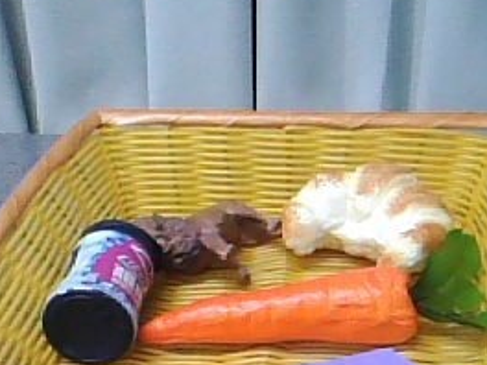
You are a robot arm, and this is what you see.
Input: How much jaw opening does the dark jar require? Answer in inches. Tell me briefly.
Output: The dark jar is approximately 1.6 in in width.
